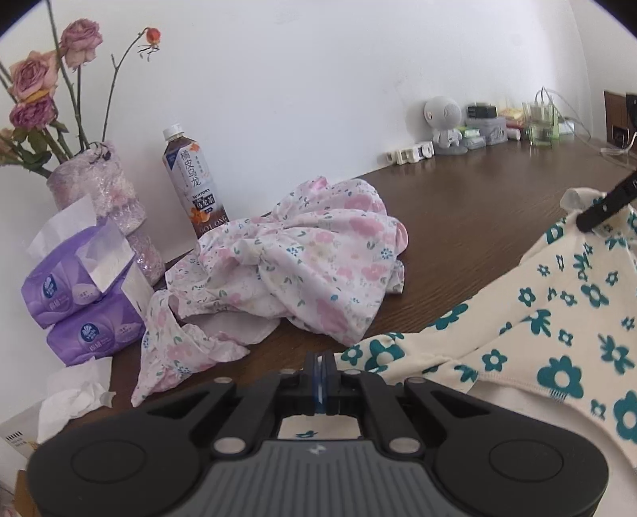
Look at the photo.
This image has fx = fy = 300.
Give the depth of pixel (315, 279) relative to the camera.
Approximately 8.4in.

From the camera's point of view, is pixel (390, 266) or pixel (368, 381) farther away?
Pixel (390, 266).

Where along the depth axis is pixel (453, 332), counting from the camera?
Approximately 6.6in.

